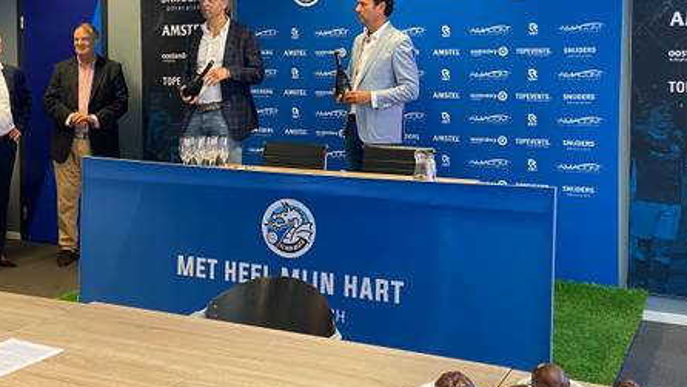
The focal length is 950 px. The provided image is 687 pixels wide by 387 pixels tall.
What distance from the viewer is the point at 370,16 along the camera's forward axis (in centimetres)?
529

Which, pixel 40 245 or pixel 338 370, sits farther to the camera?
pixel 40 245

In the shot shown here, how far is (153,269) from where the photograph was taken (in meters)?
4.39

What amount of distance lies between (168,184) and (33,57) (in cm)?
401

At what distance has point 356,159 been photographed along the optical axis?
5619 mm

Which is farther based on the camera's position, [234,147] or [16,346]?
[234,147]

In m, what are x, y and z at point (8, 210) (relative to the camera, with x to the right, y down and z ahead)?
(-2.85, 0.14, 7.92)

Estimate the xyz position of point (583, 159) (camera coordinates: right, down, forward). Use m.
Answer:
(1.47, -0.21, 5.91)

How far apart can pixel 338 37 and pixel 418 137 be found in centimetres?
91

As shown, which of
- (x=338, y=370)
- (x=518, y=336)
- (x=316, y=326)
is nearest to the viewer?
(x=338, y=370)

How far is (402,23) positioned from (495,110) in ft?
2.83

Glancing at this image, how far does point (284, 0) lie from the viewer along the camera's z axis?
677cm

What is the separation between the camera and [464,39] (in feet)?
20.4

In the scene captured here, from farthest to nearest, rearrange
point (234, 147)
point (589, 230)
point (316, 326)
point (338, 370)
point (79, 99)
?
point (79, 99) → point (589, 230) → point (234, 147) → point (316, 326) → point (338, 370)

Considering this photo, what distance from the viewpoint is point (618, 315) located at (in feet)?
18.0

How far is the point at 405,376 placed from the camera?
214 centimetres

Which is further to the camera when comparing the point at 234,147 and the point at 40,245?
the point at 40,245

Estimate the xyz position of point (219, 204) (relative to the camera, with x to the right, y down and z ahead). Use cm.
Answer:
(-56, 5, 422)

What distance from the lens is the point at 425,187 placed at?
380 cm

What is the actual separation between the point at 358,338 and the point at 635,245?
8.29 feet

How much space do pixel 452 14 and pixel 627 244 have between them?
183 centimetres

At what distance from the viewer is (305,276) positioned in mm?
4066

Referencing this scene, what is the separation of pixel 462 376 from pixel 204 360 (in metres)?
0.62
